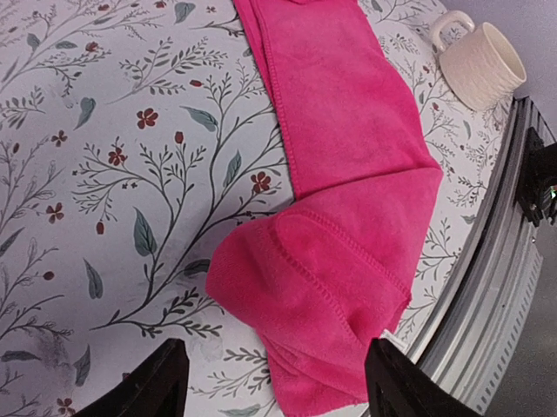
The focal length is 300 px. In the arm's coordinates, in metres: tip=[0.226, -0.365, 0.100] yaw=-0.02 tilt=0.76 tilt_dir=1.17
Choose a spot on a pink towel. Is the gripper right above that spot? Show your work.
Pink towel: at (352, 273)
Spot straight below the gripper: (228, 319)
Error right in the image ≈ 0.077 m
Error up in the image ≈ 0.030 m
Image right, in the arm's axes = (cos(yaw), sin(yaw)) = (cos(-0.02), sin(-0.02)) = (1.000, -0.020)
Image up, in the arm's axes = (-sin(yaw), cos(yaw)) = (0.020, 1.000)
Move = error right × image right + error up × image up = 0.077 × (1.000, -0.020) + 0.030 × (0.020, 1.000) = (0.078, 0.028) m
New position = tip + move = (0.226, -0.365) + (0.078, 0.028) = (0.304, -0.337) m
Distance to move = √(0.078² + 0.028²) = 0.083 m
Lined up (within 0.02 m)? 0.083 ≥ 0.02, so no
